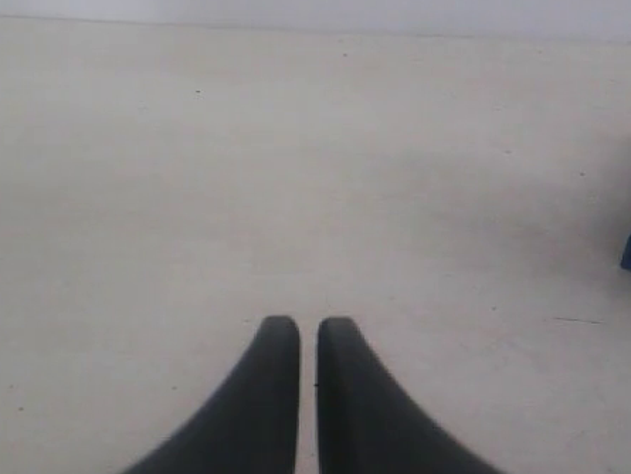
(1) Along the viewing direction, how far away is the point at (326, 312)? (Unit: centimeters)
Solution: 36.6
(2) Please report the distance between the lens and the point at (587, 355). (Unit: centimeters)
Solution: 35.3
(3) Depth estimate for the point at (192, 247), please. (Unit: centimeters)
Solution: 40.1
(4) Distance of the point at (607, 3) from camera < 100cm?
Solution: Yes
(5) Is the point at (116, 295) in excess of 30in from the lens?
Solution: No
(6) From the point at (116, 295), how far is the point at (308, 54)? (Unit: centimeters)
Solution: 32.4
